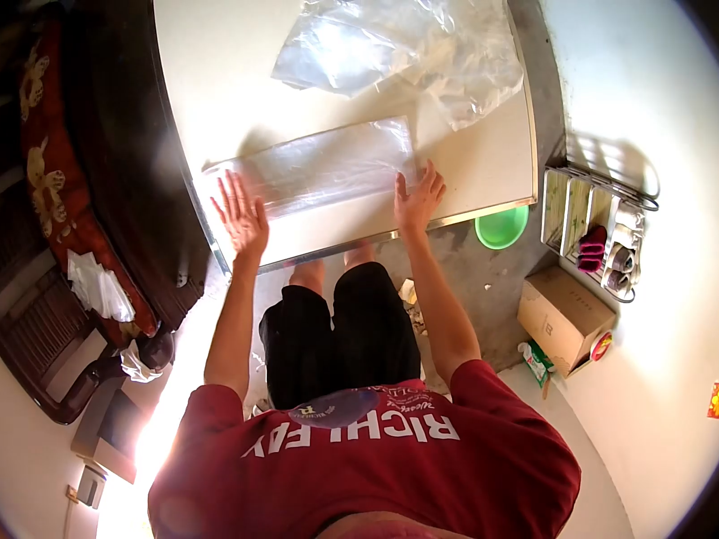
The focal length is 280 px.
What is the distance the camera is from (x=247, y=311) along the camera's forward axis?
44.7cm

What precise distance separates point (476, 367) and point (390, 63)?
534 millimetres

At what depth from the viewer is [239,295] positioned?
1.445 feet

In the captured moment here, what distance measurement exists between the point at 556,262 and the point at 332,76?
163.3cm

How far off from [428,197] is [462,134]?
177 millimetres

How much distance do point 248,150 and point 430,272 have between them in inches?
16.07

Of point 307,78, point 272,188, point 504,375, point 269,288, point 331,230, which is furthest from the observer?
point 504,375

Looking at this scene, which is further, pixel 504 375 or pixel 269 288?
pixel 504 375

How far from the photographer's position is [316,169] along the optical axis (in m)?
0.508

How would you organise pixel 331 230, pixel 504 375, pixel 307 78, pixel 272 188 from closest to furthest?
pixel 307 78
pixel 272 188
pixel 331 230
pixel 504 375

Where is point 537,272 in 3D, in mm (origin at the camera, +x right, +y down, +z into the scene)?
(1124, 24, 1478)

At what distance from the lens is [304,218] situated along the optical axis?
1.809 feet

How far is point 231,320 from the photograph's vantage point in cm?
41.7

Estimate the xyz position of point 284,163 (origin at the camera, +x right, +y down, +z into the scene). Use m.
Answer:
(-0.143, -0.206, 0.492)

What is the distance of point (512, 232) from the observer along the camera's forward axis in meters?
1.221

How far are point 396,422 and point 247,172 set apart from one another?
1.612 ft

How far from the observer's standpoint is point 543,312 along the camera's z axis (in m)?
1.311

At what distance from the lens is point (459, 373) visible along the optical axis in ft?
1.126

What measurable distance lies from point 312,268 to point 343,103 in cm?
53.2

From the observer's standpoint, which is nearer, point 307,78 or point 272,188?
point 307,78

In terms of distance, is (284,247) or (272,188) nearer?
(272,188)

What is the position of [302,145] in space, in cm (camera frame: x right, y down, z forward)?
(-10.8, -23.7, 48.1)

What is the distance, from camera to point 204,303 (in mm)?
1191
